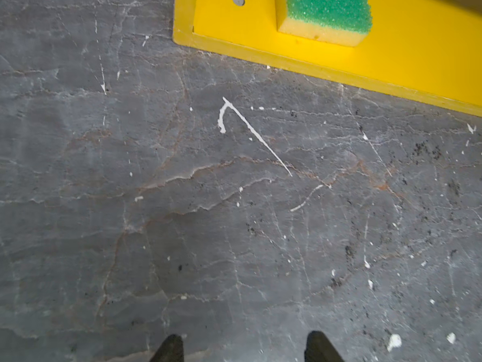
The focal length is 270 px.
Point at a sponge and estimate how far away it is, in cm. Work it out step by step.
Location: (323, 10)
Edge pixels: (276, 5), (368, 5)
Span in pixels = 368 - 276 = 92 px
True span: about 7.0 cm
Depth = focal length * true span / span in pixels = 270 * 7.0 / 92 = 20.5 cm
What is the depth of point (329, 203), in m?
0.20
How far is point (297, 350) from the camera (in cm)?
16.7
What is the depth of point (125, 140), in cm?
16.5
